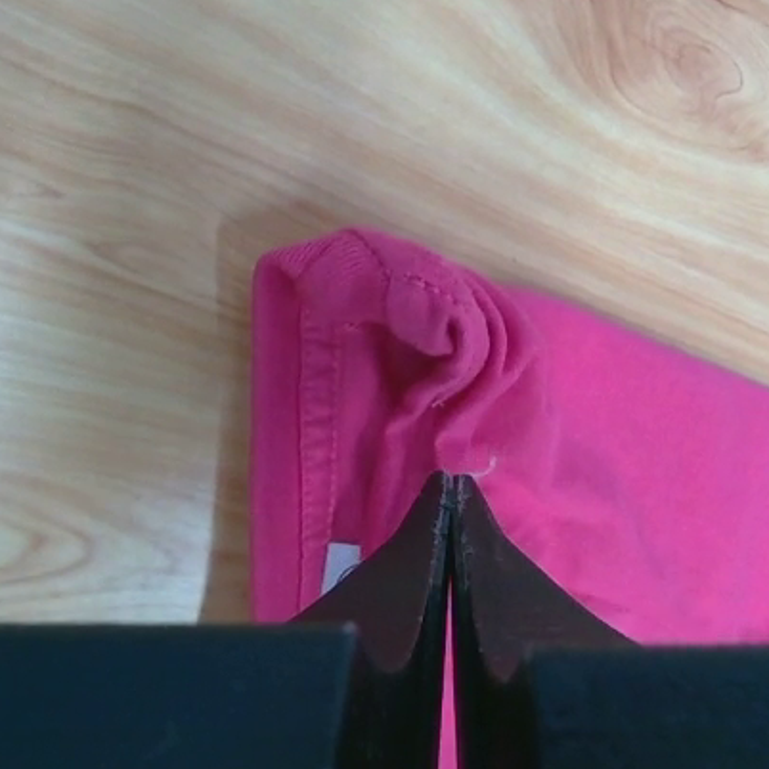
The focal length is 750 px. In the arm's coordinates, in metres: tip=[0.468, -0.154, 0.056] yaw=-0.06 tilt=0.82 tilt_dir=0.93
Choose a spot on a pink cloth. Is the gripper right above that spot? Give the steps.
Pink cloth: at (695, 502)
Going straight down, the gripper lands at: (371, 454)
Error right in the picture ≈ 0.117 m
Error up in the picture ≈ -0.034 m
Picture right, in the arm's axes = (cos(yaw), sin(yaw)) = (cos(-0.06), sin(-0.06)) = (0.998, -0.060)
Picture up, in the arm's axes = (-sin(yaw), cos(yaw)) = (0.060, 0.998)
Move = error right × picture right + error up × picture up = 0.117 × (0.998, -0.060) + (-0.034) × (0.060, 0.998) = (0.115, -0.041) m
Target = tip + move = (0.468, -0.154) + (0.115, -0.041) = (0.583, -0.195) m
Length of the move = √(0.115² + (-0.041)²) = 0.122 m
Lined up (within 0.02 m)? 0.122 ≥ 0.02, so no
